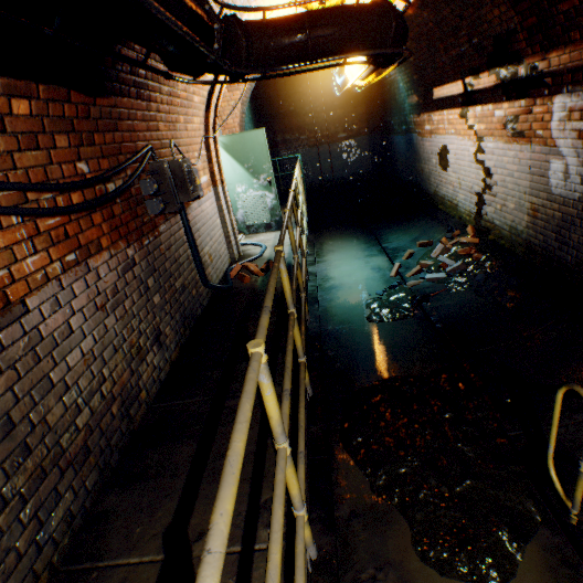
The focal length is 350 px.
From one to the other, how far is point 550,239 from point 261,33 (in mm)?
4154

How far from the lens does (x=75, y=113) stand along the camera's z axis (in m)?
2.52

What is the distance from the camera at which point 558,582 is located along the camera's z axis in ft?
7.46

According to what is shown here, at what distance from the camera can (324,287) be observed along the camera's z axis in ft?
23.4

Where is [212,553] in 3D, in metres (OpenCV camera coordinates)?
(-0.15, 0.52, 0.72)

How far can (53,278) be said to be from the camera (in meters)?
2.28

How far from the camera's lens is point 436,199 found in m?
8.35

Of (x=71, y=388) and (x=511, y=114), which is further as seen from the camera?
(x=511, y=114)

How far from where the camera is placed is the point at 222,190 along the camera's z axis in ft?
20.4

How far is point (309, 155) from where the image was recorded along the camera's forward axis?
1370 centimetres

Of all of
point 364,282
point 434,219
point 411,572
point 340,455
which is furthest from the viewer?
point 434,219

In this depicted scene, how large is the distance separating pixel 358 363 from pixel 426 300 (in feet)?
5.34

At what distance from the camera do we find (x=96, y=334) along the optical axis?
262 centimetres

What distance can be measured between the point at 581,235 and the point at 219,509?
468cm

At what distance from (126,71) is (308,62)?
1.71m

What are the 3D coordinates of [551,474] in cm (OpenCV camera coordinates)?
(198, 138, 261)

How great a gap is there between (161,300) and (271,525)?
2814mm

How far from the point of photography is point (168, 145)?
423cm

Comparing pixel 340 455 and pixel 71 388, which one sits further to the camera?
pixel 340 455

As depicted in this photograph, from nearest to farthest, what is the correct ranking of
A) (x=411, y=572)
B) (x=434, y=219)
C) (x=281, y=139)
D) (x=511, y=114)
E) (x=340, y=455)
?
(x=411, y=572) < (x=340, y=455) < (x=511, y=114) < (x=434, y=219) < (x=281, y=139)

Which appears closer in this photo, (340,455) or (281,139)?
(340,455)

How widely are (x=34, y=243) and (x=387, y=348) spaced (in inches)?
162

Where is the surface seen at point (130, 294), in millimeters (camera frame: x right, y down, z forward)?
(-1380, 19, 3127)
